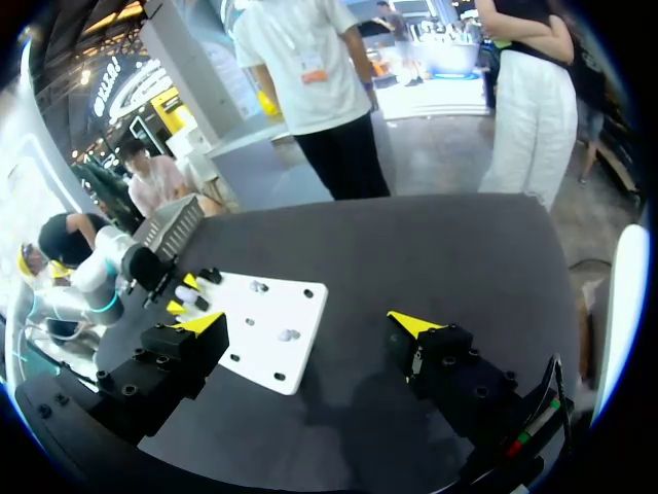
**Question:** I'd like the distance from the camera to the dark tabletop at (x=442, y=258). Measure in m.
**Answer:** It's roughly 0.257 m from the lens.

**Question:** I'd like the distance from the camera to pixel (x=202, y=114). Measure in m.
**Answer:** It's roughly 1.932 m from the lens.

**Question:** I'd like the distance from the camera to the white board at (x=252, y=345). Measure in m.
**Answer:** It's roughly 0.275 m from the lens.

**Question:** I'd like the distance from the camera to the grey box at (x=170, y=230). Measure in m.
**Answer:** It's roughly 0.500 m from the lens.

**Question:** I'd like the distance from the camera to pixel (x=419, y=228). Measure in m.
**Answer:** It's roughly 0.304 m from the lens.

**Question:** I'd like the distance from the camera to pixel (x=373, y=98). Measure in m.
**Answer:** It's roughly 0.775 m from the lens.

